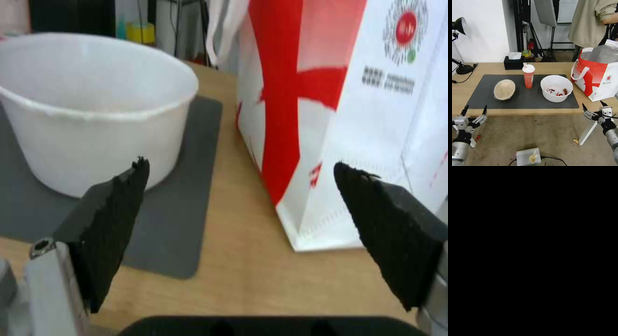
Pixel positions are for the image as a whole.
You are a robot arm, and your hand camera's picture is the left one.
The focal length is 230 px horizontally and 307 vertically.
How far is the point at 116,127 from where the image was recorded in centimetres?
21.1

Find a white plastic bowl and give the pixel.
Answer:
[93, 112]

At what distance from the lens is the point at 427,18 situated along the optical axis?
174 mm

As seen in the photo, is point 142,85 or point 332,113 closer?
point 332,113

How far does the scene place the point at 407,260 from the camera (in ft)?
0.264

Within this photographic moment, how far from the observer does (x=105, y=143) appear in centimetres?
21.6

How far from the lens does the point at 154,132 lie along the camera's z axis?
241 millimetres

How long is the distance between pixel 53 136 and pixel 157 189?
127 millimetres

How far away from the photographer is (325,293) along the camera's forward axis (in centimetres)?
26.1

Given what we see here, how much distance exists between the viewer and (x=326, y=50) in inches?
7.68

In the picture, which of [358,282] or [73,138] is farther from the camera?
[358,282]

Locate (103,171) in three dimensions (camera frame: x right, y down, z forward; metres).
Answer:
(-0.125, 0.003, 0.232)

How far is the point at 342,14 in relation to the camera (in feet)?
0.592

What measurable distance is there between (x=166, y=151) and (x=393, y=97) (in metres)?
0.235

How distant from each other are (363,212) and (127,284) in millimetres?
203

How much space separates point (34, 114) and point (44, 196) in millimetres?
91

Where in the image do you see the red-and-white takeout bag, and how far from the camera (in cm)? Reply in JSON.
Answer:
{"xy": [336, 107], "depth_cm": 19.8}

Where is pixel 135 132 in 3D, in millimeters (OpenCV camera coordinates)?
(-88, -26, 225)

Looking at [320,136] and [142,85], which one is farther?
[142,85]
